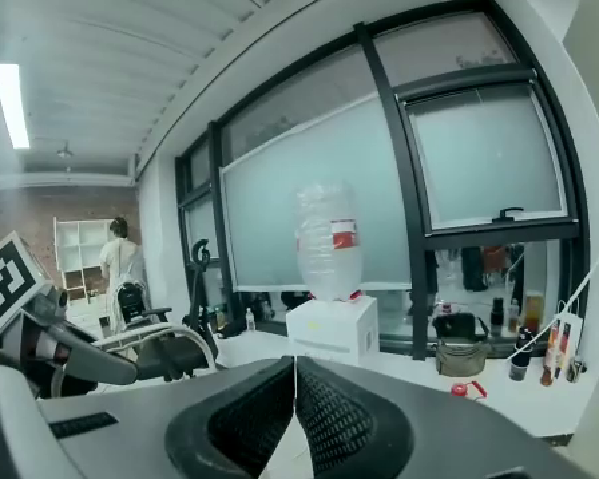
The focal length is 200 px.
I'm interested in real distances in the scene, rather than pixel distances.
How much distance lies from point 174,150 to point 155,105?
0.754 m

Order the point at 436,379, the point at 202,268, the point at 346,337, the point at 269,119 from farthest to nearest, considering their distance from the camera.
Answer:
the point at 269,119 → the point at 202,268 → the point at 436,379 → the point at 346,337

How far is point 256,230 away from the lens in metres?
1.800

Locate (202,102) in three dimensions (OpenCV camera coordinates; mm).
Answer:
(-997, -1449, 1795)

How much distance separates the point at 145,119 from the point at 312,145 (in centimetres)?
237.9

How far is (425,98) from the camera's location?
948mm

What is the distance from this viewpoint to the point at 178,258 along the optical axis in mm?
2492

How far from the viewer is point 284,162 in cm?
159.5

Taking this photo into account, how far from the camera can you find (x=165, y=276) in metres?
2.324

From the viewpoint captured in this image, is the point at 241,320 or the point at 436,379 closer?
the point at 436,379

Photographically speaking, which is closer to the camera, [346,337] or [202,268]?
[346,337]

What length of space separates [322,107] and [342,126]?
10.54 inches

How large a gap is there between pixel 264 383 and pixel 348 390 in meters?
0.035

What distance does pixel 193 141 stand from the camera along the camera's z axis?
2469mm

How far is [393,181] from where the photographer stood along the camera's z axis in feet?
3.666

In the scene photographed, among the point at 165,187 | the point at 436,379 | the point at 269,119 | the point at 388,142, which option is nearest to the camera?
the point at 436,379

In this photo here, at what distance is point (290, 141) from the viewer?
1.554m

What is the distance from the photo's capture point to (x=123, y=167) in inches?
111.34

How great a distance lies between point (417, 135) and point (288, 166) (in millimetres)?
947

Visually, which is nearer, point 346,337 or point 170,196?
point 346,337

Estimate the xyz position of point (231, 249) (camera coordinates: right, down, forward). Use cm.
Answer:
(-69.6, 9.8, 201.6)

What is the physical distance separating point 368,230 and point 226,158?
1720 mm

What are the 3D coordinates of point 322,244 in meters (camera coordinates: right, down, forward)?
(0.083, 0.016, 0.712)
